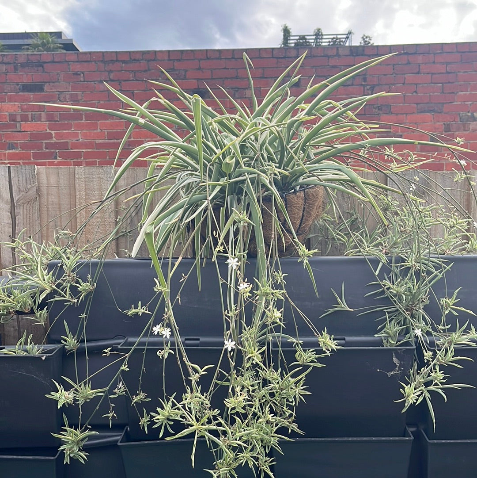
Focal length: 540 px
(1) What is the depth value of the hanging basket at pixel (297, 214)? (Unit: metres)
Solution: 1.383 m
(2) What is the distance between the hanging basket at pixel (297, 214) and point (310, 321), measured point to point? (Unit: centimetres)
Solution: 27.8 cm
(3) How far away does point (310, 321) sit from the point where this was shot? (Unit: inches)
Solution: 50.5 in
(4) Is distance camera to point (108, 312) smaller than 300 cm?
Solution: yep
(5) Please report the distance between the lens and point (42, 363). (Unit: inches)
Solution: 49.0 in
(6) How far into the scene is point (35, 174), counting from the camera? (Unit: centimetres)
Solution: 186.9 cm
